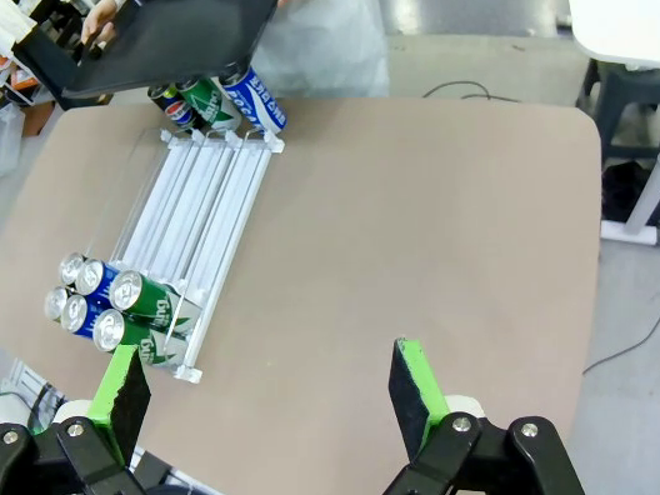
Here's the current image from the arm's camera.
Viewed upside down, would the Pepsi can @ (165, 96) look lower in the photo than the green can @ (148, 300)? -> Yes.
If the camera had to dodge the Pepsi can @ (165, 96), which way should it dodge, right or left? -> Right.
